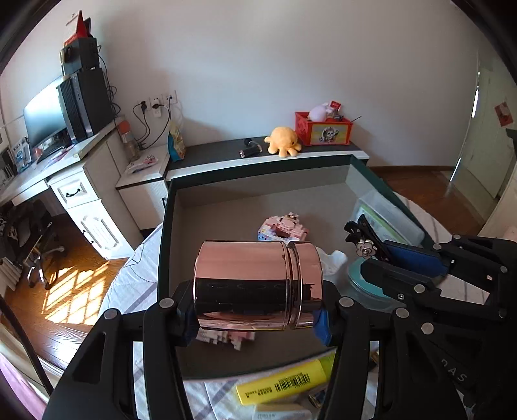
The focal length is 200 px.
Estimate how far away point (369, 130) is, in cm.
133.7
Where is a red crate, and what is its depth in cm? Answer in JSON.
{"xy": [323, 129], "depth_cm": 107.0}
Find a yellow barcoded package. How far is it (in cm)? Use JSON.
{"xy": [283, 382], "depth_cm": 11.8}
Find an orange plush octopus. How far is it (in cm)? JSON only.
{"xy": [283, 140], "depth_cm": 100.3}
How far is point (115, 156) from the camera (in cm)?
87.9
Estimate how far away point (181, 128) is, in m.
1.116
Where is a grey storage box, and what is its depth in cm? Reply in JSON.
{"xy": [226, 207], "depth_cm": 28.2}
